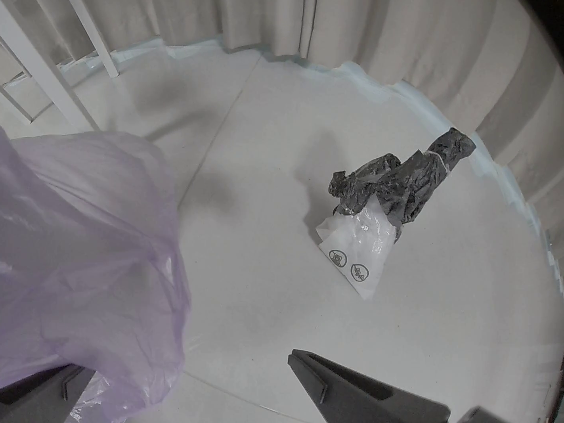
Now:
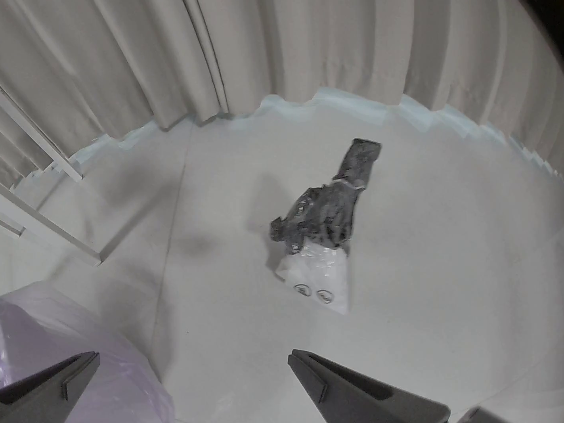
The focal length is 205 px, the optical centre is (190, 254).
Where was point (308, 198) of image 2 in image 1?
[386, 163]
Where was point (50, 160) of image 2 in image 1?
[90, 50]
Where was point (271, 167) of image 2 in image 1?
[334, 127]
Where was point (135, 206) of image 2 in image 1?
[172, 114]
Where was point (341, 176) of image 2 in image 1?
[436, 150]
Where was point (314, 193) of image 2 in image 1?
[393, 160]
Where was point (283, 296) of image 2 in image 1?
[311, 258]
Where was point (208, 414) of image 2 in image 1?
[191, 358]
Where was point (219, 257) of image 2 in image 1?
[255, 193]
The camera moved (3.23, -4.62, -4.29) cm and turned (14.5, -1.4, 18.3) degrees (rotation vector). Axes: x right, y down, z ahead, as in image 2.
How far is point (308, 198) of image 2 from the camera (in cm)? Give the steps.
Match in image 1: (386, 163)
Lens distortion: too large to triangulate
Depth by eye ≈ 21.0 cm
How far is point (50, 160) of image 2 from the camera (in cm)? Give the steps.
Match in image 1: (90, 50)
Lens distortion: too large to triangulate
Depth by eye ≈ 73.3 cm
